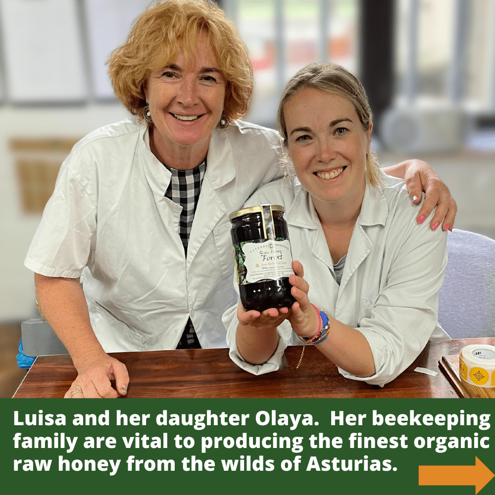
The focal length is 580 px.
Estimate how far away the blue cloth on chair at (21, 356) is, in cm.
172.6
